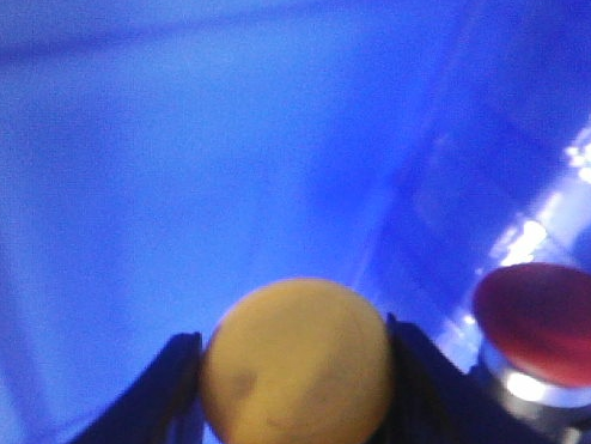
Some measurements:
larger camera distance the surface at [29, 272] or the surface at [346, 403]:
The surface at [29, 272]
distance from the surface at [571, 216] to the surface at [29, 272]:
13.5 centimetres
the surface at [85, 250] depth:
14.0 centimetres
depth order the surface at [361, 138] vs the surface at [144, 6] - farther:
The surface at [361, 138]
the surface at [177, 31] range from camera:
11.1 centimetres
the surface at [571, 216] camera range:
15.5 centimetres
